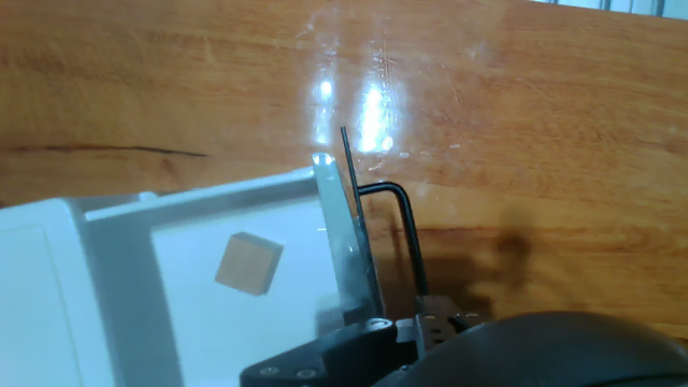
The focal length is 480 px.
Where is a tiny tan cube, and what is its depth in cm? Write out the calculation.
Pixel: (247, 269)
Endpoints: (239, 289), (258, 236)
Size in the image = sqrt((258 - 239)^2 + (289 - 236)^2) = 56 px
Real size: about 3.5 cm
Depth = focal length * real size / size in the image = 480 * 3.5 / 56 = 30.0 cm
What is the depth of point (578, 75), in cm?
41.9
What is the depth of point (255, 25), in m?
0.428
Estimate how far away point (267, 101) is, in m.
0.430
